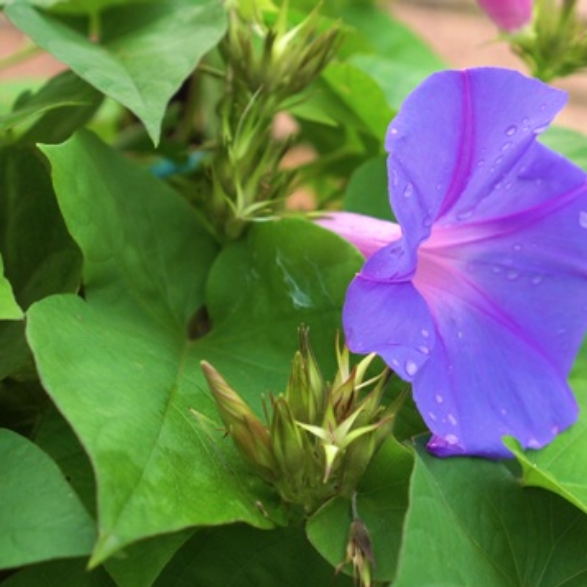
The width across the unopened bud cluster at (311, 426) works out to 1.3 in.
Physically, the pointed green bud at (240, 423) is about 1.0 in in length.
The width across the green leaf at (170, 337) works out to 2.7 in.
